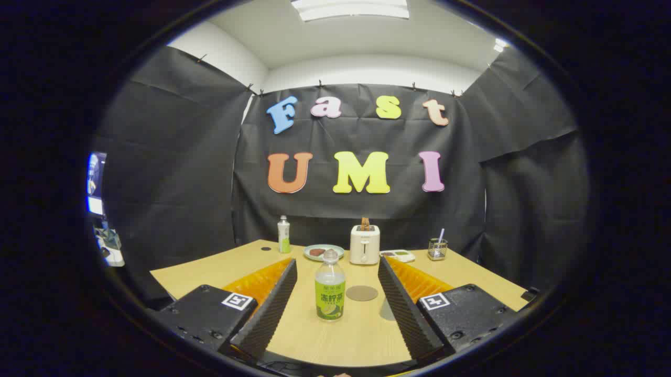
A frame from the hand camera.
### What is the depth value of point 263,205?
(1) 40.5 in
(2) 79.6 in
1

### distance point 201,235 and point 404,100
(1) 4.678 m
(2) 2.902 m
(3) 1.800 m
3

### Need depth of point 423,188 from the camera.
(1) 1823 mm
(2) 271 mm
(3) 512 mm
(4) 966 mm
4

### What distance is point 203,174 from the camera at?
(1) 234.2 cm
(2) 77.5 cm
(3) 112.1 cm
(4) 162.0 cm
2

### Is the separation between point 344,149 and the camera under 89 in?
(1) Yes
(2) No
1

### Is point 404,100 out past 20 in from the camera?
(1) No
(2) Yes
2

